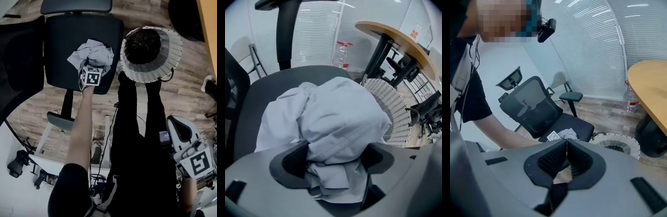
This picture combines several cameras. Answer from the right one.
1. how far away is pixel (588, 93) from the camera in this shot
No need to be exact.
Roughly 140 cm from the viewpoint.
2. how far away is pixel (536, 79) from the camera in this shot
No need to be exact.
Roughly 72 cm from the viewpoint.
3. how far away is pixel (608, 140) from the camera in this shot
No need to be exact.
Roughly 49 cm from the viewpoint.
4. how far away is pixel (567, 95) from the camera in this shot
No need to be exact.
Roughly 54 cm from the viewpoint.
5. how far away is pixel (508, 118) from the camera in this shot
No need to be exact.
Roughly 195 cm from the viewpoint.
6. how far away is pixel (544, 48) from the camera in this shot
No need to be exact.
Roughly 122 cm from the viewpoint.
